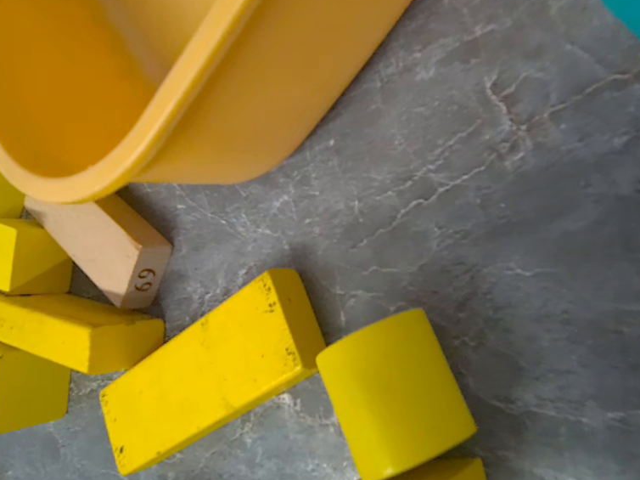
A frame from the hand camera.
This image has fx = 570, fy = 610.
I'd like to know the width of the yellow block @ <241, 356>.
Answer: 3.0 centimeters
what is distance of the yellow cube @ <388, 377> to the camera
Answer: 13.1 centimeters
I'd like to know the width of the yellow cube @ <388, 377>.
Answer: 2.8 centimeters
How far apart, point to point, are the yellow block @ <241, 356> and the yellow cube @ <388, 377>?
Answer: 5.6 centimeters
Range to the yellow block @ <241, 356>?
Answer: 16.9 centimeters
